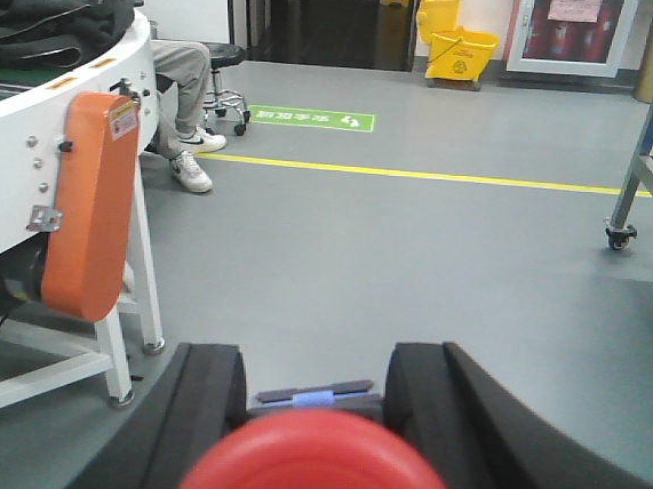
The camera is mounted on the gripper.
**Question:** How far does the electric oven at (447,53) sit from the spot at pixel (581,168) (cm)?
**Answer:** I can't tell, because I don't see any electric oven.

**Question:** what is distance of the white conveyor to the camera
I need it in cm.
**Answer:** The camera is 95.5 cm from the white conveyor.

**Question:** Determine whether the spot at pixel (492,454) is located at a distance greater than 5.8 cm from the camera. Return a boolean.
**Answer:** True

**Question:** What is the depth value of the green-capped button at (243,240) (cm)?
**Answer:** I don't see the green-capped button anywhere in the frame.

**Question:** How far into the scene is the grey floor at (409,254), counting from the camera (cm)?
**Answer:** Somewhere near 209.9 cm.

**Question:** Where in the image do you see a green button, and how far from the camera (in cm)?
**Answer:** I'd need a view that shows the green button, and this one doesn't.

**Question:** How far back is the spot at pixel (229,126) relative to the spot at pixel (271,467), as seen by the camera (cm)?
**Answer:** 300.8 cm behind.

